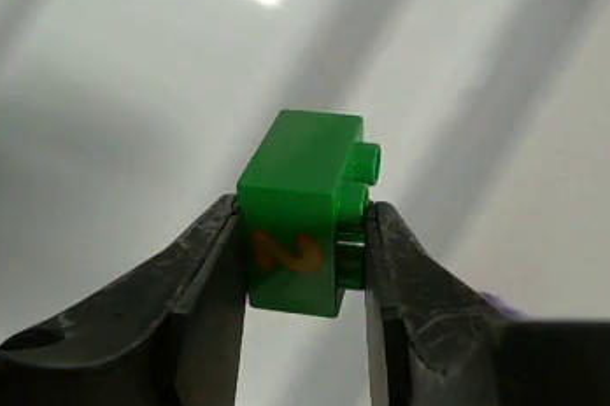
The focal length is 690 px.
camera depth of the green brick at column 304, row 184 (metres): 0.13
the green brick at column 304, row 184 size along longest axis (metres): 0.04
